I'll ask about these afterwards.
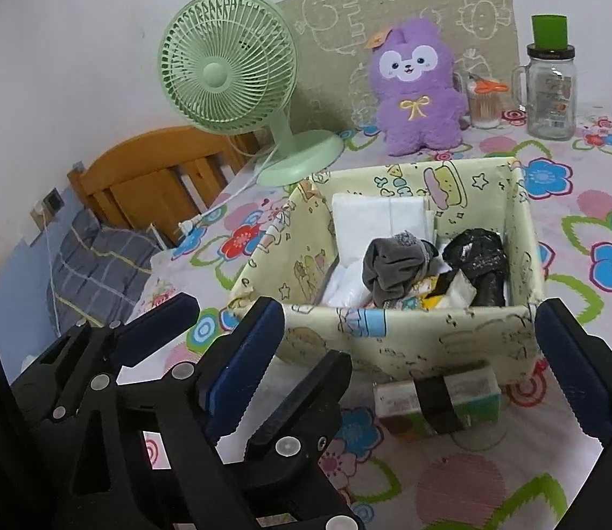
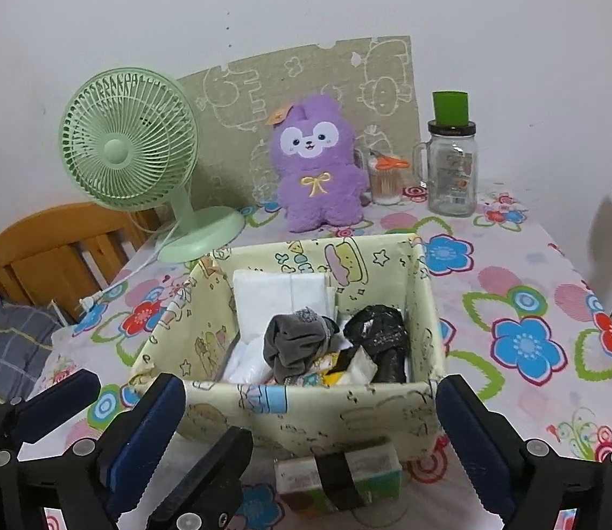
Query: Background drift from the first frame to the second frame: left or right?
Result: left
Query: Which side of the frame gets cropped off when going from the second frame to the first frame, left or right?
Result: right
